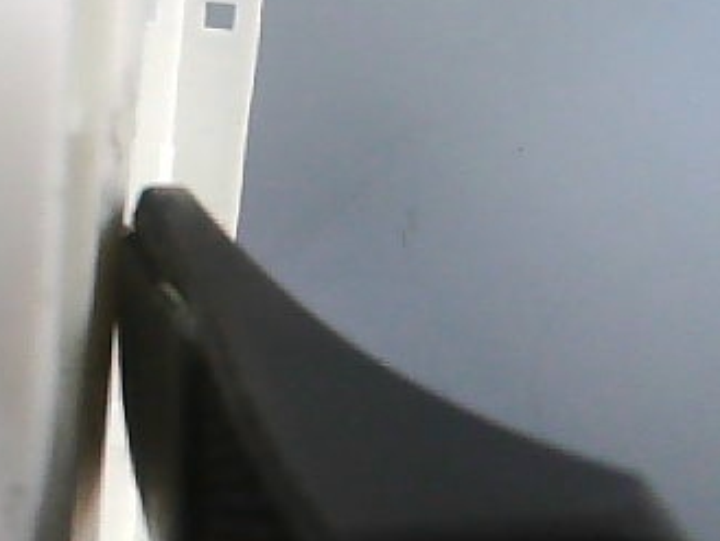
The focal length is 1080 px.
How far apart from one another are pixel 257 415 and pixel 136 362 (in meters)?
0.038

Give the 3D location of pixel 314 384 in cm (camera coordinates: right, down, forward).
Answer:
(-0.3, 0.9, 8.1)

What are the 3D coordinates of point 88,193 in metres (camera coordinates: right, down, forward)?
(-0.023, -0.007, 0.091)

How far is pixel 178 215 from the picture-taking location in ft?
0.364

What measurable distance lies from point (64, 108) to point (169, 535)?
0.041 m

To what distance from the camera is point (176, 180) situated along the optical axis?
43.5cm

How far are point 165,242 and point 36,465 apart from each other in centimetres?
3.0

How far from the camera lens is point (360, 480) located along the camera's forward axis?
0.213ft

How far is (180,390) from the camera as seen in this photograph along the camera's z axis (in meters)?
0.093

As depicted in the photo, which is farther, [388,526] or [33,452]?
[33,452]

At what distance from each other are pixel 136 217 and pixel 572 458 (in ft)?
0.205

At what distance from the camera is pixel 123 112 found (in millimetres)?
105

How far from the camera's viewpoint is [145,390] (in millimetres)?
107

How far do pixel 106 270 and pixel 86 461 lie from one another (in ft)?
0.060

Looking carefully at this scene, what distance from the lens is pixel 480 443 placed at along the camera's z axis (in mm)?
71

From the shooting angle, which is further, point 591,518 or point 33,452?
point 33,452

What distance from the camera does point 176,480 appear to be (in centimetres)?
9.4

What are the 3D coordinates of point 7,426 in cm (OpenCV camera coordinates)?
(-2.7, 1.2, 8.2)

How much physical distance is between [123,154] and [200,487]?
0.041 meters

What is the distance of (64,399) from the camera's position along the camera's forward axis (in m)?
0.088
